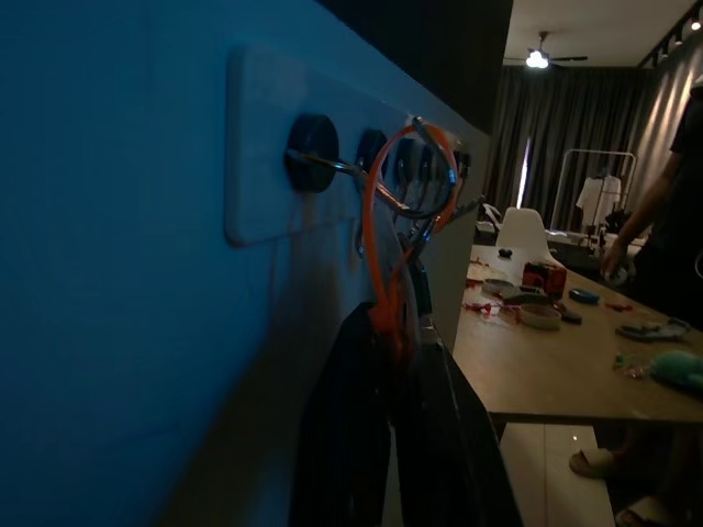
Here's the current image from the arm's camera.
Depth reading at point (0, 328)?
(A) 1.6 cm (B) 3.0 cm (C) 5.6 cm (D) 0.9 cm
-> C
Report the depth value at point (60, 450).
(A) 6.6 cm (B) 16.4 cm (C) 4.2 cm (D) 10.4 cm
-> A
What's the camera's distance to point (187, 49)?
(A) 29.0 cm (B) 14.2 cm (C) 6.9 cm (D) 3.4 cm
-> C
